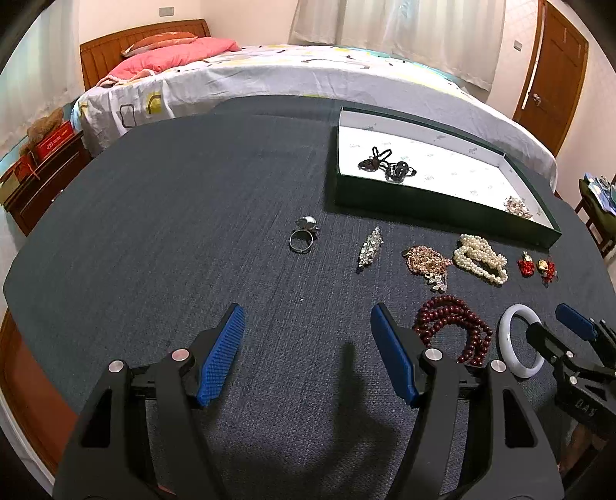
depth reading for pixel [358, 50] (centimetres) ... 130
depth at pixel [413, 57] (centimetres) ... 123
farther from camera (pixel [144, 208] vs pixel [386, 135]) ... pixel [386, 135]
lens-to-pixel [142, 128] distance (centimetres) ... 36
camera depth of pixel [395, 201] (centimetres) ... 20
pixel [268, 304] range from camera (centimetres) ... 15
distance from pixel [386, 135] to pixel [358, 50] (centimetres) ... 166
